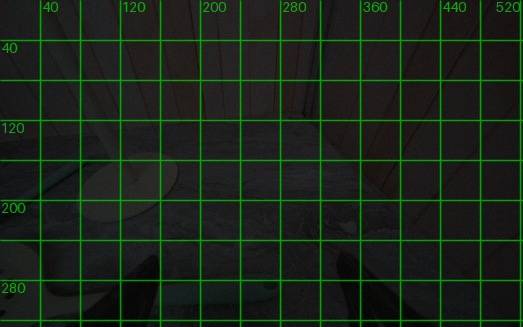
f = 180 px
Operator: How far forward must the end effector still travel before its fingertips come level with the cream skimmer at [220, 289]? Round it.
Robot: 4 centimetres or so.
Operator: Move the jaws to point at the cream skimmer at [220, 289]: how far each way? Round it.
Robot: 3 centimetres left and 9 centimetres down.
